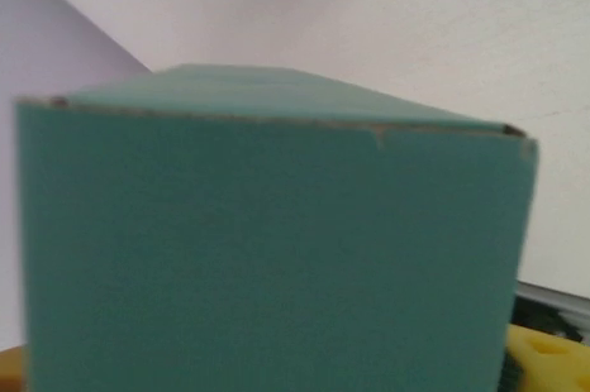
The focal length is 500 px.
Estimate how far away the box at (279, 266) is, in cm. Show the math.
Actual size ~ 5.4 cm
Edges: (24, 266), (517, 266)
Apparent size = 517 - 24 = 493 px
Distance = focal length * actual size / apparent size = 500 * 5.4 / 493 = 5.5 cm
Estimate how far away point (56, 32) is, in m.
0.716
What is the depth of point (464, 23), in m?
0.219
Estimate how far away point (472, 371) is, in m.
0.060
